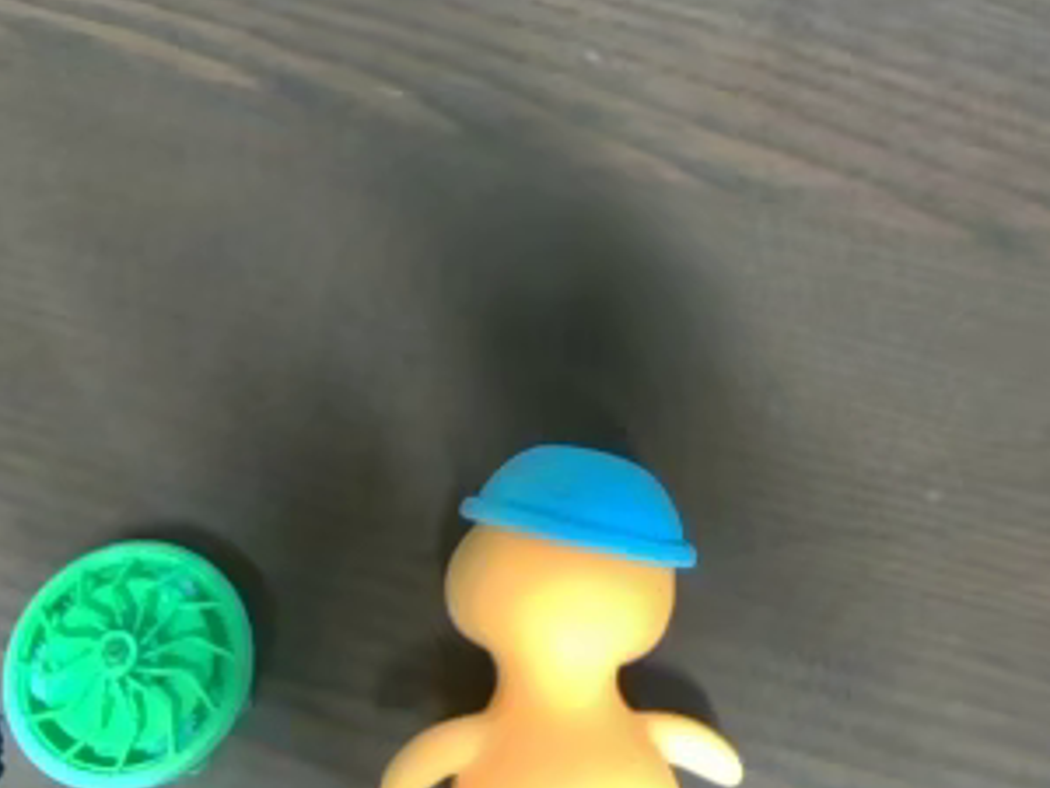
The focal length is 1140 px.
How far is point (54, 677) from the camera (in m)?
0.240
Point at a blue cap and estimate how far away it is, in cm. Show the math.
Location: (565, 495)
Edge pixels: (493, 476), (677, 519)
Size in pixels = sqrt((677 - 493)**2 + (519 - 476)**2) = 189 px
Real size ~ 4.3 cm
Distance = focal length * real size / size in pixels = 1140 * 4.3 / 189 = 25.9 cm
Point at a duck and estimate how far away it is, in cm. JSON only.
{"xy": [558, 761], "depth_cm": 22.8}
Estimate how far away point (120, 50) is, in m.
0.341
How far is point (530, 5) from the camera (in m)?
0.368
